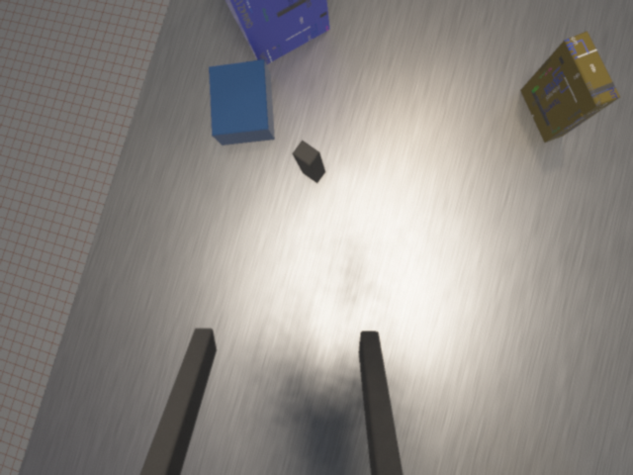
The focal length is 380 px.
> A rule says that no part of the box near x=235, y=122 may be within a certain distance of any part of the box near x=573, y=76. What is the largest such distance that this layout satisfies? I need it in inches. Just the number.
8.3
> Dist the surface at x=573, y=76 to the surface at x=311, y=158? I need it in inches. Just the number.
7.2
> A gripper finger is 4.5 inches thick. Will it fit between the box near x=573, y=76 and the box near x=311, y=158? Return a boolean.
true
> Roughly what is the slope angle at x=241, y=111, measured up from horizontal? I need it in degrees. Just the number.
0
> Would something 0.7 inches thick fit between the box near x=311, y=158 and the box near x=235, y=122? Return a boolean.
true
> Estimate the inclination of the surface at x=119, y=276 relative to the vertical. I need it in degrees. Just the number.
90
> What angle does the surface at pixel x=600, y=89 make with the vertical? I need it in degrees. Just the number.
90
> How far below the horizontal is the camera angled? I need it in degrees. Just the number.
82
